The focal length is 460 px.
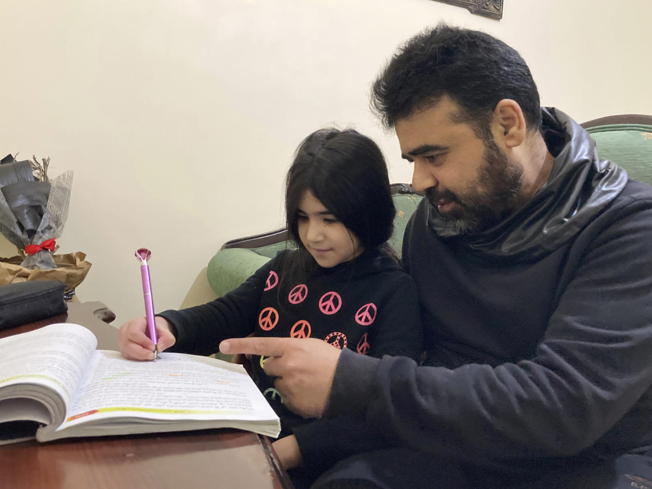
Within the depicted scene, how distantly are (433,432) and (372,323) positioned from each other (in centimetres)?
34

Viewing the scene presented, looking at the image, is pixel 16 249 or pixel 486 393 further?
pixel 16 249

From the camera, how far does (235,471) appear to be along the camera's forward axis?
412mm

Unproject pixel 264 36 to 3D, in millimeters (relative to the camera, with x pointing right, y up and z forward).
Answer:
(-269, 903, 1977)

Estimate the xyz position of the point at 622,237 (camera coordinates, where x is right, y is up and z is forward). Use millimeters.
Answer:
(425, 11, 658)

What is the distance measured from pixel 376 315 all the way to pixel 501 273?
9.7 inches

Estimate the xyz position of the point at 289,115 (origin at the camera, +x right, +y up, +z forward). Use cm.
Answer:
(-17, 59, 208)

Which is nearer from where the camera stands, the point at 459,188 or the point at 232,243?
the point at 459,188

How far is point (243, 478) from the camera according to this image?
403 millimetres

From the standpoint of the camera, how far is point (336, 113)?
218 centimetres

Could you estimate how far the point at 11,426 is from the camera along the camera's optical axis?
0.47 m

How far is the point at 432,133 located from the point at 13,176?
1.36 meters

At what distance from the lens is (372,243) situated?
39.6 inches

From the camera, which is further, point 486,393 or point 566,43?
point 566,43

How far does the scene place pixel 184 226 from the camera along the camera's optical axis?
6.28ft

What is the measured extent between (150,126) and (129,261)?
1.81 feet

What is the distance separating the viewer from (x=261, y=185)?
2.06 meters

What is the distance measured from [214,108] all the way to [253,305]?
45.6 inches

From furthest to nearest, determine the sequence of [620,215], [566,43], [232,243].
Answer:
[566,43]
[232,243]
[620,215]

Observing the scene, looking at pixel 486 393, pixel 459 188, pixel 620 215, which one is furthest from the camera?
pixel 459 188

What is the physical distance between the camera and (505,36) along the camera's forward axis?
2.53m

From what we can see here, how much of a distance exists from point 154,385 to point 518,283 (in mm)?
583

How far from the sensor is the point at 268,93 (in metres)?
2.02
